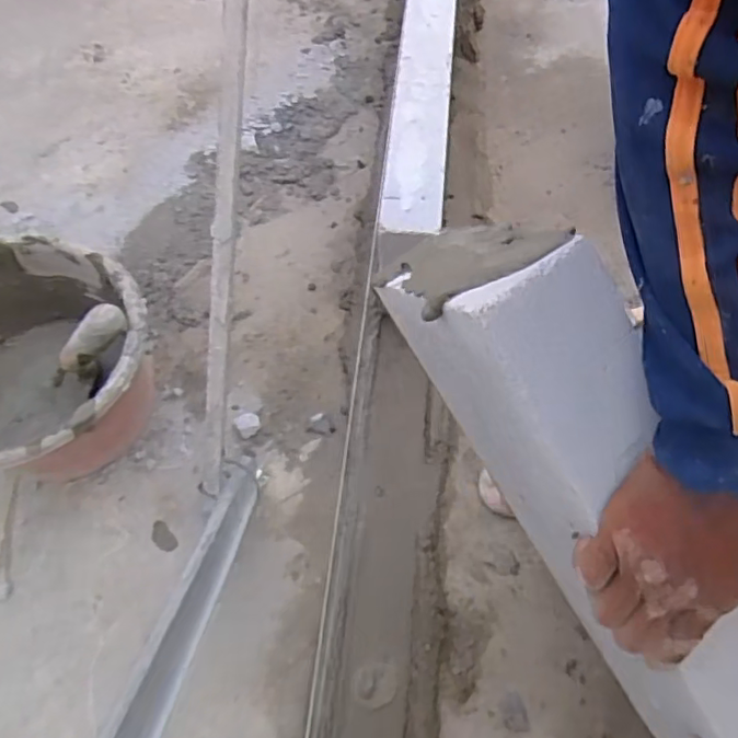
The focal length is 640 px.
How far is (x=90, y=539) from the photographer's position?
83.1 centimetres

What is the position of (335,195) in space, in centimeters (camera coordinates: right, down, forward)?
(-5.1, -29.3, 105.4)

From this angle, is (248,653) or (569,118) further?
(569,118)

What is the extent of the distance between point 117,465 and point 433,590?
0.422m

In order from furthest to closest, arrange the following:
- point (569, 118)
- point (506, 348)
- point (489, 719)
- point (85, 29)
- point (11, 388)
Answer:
point (85, 29) → point (569, 118) → point (11, 388) → point (489, 719) → point (506, 348)

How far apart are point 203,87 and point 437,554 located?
947mm

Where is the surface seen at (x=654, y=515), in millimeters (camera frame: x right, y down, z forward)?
(146, 73, 321)

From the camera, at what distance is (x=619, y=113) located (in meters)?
0.276

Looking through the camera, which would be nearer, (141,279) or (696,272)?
(696,272)

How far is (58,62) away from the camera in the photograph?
1.231 metres

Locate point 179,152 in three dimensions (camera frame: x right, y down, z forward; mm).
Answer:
(-320, -377, 1110)

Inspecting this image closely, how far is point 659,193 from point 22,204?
1.070 m

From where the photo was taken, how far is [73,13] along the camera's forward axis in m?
1.301

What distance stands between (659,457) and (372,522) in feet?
1.736

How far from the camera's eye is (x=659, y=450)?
0.314m

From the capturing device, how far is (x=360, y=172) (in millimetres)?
1075

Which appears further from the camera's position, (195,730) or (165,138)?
(165,138)

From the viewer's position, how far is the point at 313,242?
3.330 ft

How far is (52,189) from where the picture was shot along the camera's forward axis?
3.568ft

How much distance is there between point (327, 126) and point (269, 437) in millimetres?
585

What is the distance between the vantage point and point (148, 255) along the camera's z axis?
1.014 meters

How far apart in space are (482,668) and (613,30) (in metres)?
0.671

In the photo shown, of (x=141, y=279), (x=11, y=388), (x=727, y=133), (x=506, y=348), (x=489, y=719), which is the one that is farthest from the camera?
(x=141, y=279)
